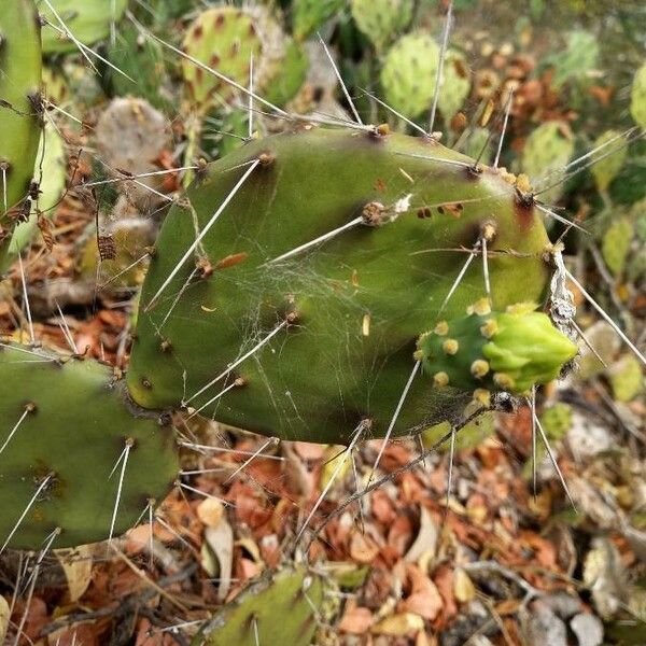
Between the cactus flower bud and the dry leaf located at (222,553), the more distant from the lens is the dry leaf.
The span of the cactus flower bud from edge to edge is 2.6 centimeters.
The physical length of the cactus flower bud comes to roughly 5.4 centimeters.
